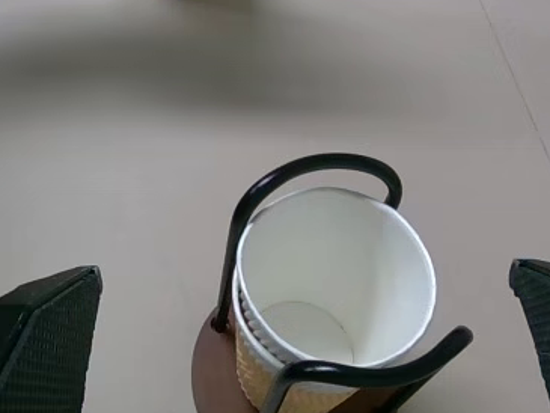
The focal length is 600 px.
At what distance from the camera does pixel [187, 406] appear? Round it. 11in
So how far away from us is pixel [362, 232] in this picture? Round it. 10in
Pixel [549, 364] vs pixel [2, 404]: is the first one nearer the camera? no
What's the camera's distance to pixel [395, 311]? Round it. 9in
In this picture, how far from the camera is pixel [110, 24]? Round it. 17in
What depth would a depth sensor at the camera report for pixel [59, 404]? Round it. 3in
